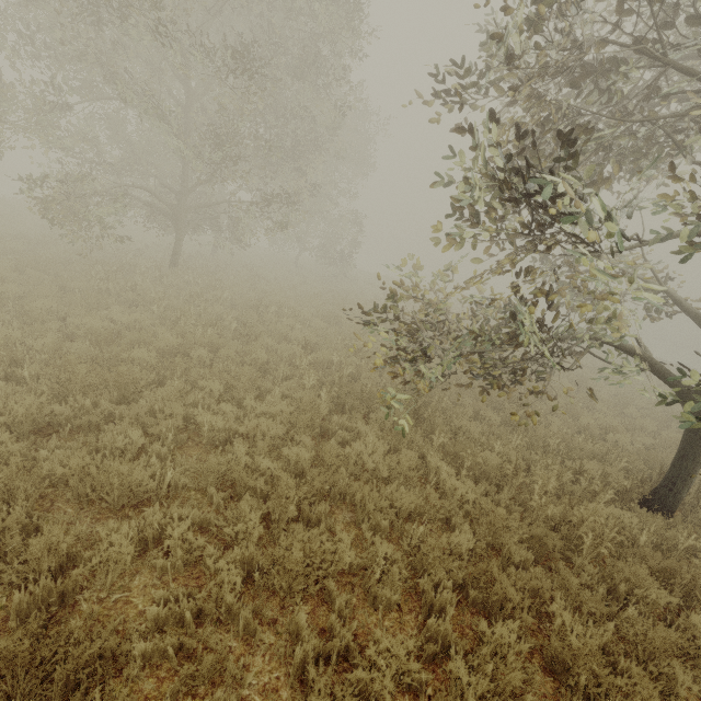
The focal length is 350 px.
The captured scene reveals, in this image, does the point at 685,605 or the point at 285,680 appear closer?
the point at 285,680

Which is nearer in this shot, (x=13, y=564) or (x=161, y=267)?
(x=13, y=564)

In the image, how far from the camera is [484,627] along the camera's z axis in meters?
3.47

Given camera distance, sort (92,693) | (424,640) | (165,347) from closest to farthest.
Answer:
(92,693), (424,640), (165,347)

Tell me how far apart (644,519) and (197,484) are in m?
7.53

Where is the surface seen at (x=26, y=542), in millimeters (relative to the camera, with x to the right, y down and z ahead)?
(-3149, 1870, 3410)

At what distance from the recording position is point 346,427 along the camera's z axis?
275 inches

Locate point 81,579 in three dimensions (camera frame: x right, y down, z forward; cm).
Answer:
(-247, 211, 322)

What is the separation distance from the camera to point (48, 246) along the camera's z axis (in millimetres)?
13797

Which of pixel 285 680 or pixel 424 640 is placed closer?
pixel 285 680

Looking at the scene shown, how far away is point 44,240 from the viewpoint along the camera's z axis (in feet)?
45.6

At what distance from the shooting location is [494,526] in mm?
5207

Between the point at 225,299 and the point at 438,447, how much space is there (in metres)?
9.90

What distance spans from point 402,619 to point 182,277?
1347cm

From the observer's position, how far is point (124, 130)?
14.6 m

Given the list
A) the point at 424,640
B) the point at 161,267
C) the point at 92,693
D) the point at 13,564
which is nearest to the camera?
the point at 92,693

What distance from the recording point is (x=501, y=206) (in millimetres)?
4266

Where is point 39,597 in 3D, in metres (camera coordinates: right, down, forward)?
(-2.62, 2.08, 2.96)

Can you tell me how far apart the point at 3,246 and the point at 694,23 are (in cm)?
1794

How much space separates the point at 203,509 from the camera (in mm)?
4574

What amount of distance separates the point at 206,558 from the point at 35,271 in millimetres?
11690

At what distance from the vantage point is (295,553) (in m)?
3.53

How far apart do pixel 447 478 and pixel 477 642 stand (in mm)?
2333
